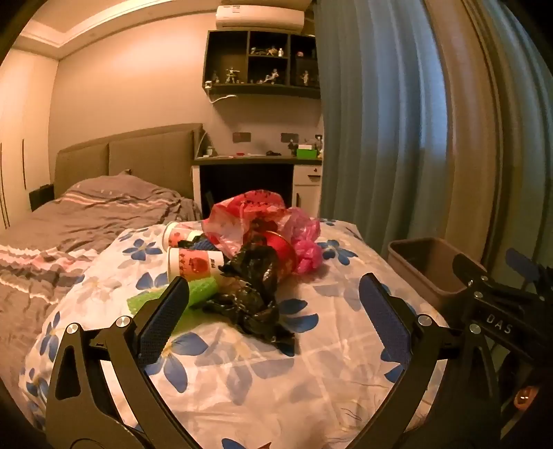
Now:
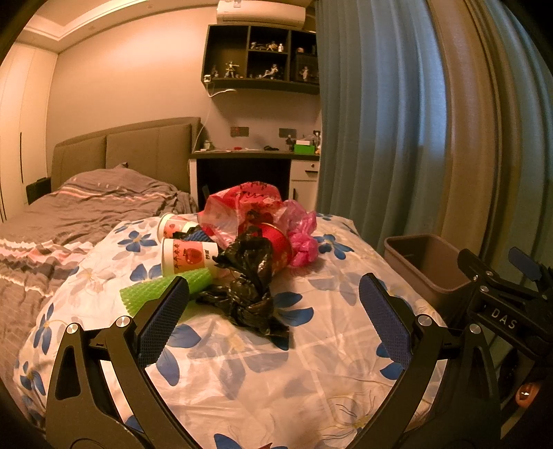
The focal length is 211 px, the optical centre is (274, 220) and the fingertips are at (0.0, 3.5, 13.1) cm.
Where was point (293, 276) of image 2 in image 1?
[298, 283]
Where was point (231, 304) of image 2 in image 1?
[237, 313]
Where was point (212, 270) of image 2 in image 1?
[218, 279]
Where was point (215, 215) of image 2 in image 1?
[219, 223]
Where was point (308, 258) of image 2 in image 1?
[312, 265]
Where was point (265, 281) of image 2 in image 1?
[270, 289]
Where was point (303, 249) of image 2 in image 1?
[307, 256]
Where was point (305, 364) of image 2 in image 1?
[310, 370]
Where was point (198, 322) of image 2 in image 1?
[205, 330]
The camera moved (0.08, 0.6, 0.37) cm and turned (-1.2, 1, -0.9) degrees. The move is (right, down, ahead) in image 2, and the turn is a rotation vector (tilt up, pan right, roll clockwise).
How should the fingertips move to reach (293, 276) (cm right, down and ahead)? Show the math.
In image 1: (298, 283)
Lens distortion: small
Corrected for the turn = (298, 283) rotated by (1.2, -1, 0.9) degrees = (293, 278)
Shift in y = 278 − 276 = 2 px, too small to triangulate
Depth by eye ≈ 32.9 cm
Right of the camera ≈ 3.1 cm
Down from the camera ≈ 9.0 cm
Offset = (right, down, depth) − fingertips = (3.1, 9.0, 32.9) − (0.0, 3.5, 13.1) = (3.1, 5.5, 19.8) cm
Between the fingers? no
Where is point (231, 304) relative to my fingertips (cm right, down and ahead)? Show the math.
In image 1: (237, 313)
Lens distortion: small
Corrected for the turn = (237, 313) rotated by (1.2, -1, 0.9) degrees = (232, 307)
Shift in y = 307 − 304 = 3 px, too small to triangulate
Depth by eye ≈ 24.0 cm
Right of the camera ≈ -5.2 cm
Down from the camera ≈ 10.4 cm
Offset = (right, down, depth) − fingertips = (-5.2, 10.4, 24.0) − (0.0, 3.5, 13.1) = (-5.2, 6.9, 10.9) cm
Between the fingers? no
